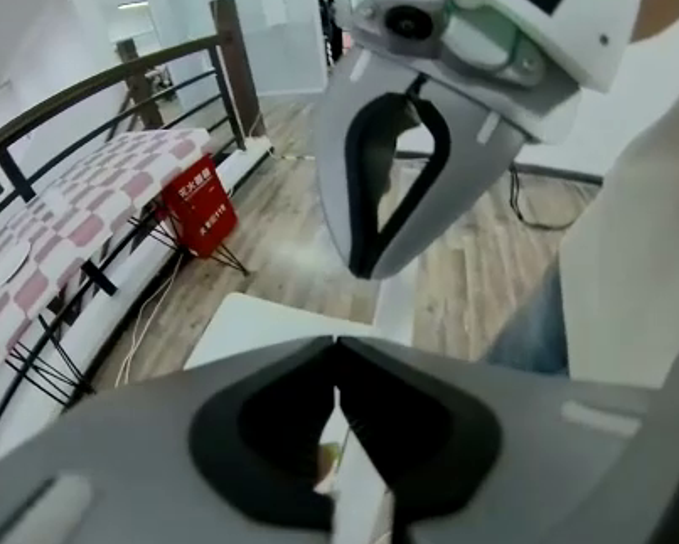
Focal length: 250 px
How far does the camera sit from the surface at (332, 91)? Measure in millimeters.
105 mm
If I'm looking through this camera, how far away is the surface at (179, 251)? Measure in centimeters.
128.7 cm
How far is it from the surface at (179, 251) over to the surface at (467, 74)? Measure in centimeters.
153.6 cm
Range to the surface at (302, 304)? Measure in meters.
1.128 m
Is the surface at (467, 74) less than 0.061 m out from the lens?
No
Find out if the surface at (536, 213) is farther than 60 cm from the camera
Yes
